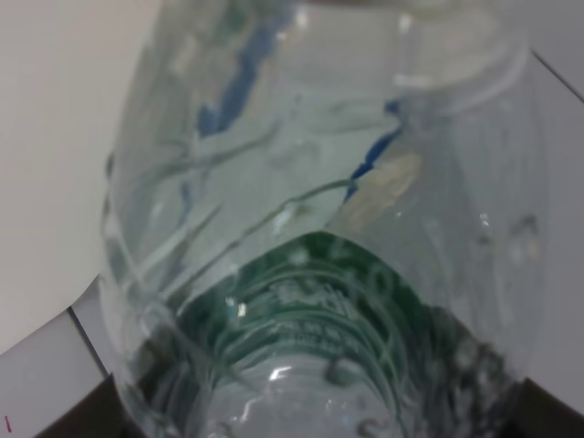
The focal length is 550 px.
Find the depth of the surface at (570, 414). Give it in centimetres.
8.4
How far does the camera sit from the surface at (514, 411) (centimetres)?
10.1
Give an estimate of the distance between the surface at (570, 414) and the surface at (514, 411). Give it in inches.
0.7
